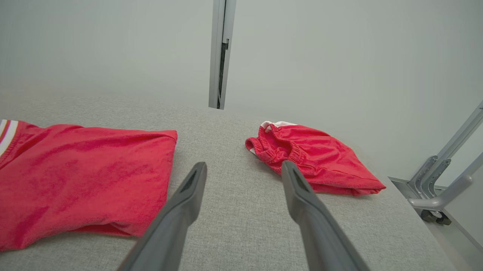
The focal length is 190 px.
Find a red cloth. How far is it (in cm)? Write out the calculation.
Position in the image: (334, 171)
Edge pixels: (258, 132), (379, 191)
Apparent size = √((379 - 258)² + (191 - 132)²) = 135 px
True size ≈ 19.7 cm
Depth = focal length · true size / apparent size = 190 · 19.7 / 135 = 27.7 cm
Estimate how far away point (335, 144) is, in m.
0.324
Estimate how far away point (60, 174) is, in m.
0.176
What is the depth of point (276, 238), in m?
0.200
